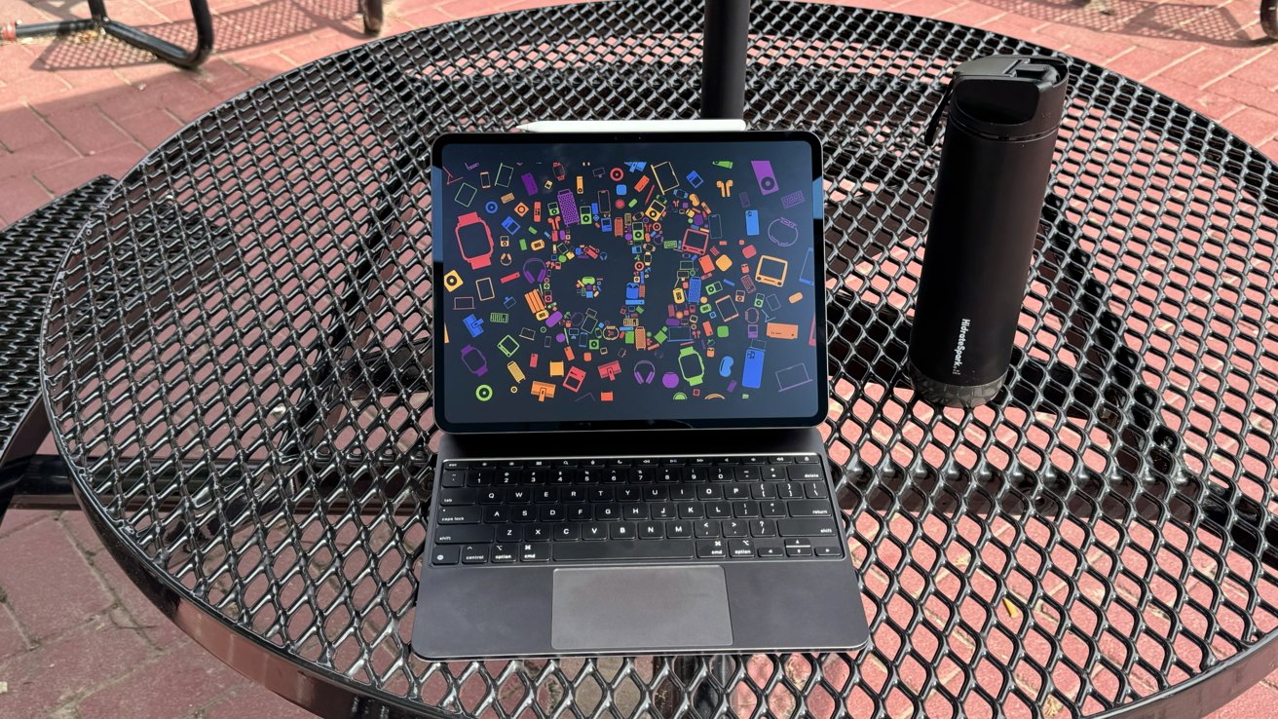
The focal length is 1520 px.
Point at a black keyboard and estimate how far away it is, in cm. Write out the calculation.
Position in the image: (637, 508)
Opposite edges: (437, 511), (836, 508)
Span in the image = √((836 − 437)² + (511 − 508)²) = 399 px
True span ≈ 27.5 cm
Distance from the camera = focal length × true span / span in the image = 1520 × 27.5 / 399 = 104.8 cm
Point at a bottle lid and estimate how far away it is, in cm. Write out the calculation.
Position in the image: (1007, 96)
Opposite edges: (937, 107), (1066, 89)
Span in the image = √((1066 − 937)² + (107 − 89)²) = 130 px
True span ≈ 8.7 cm
Distance from the camera = focal length × true span / span in the image = 1520 × 8.7 / 130 = 101.7 cm
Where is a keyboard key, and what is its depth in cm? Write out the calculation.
Position in the image: (622, 550)
Opposite edges: (555, 551), (692, 549)
Span in the image = √((692 − 555)² + (551 − 549)²) = 137 px
True span ≈ 9.2 cm
Distance from the camera = focal length × true span / span in the image = 1520 × 9.2 / 137 = 102.1 cm
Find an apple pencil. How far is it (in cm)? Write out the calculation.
Position in the image: (633, 126)
Opposite edges: (515, 128), (742, 126)
Span in the image = √((742 − 515)² + (128 − 126)²) = 227 px
True span ≈ 16.5 cm
Distance from the camera = focal length × true span / span in the image = 1520 × 16.5 / 227 = 110.5 cm
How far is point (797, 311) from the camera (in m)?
1.11
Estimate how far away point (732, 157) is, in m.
1.10
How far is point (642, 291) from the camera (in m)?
1.11
